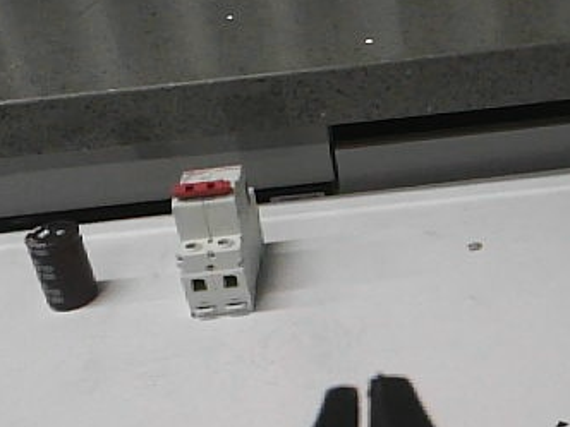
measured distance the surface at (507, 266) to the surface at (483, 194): 0.09 m
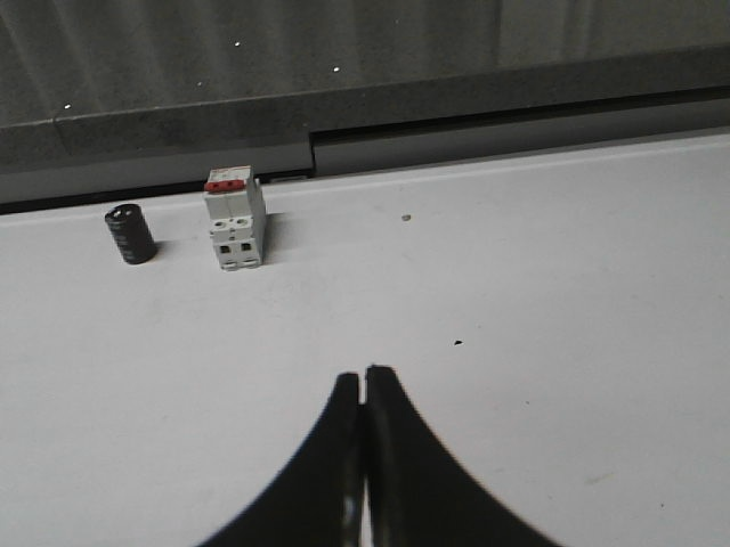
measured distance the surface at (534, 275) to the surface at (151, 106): 0.38 m
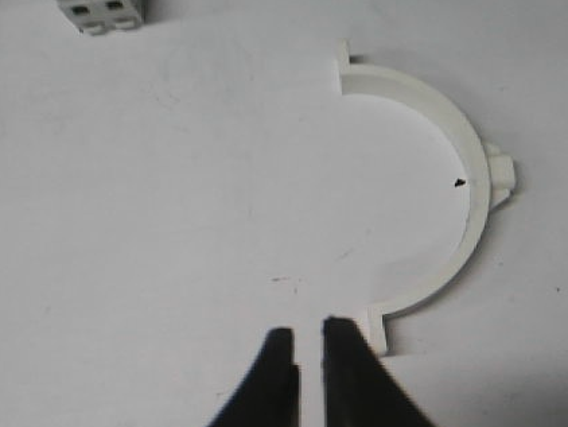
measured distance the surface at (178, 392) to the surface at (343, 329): 0.20 m
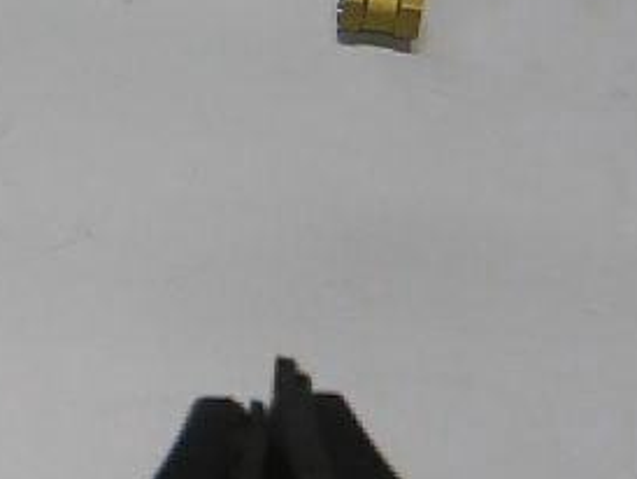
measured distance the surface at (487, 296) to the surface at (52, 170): 0.17 m
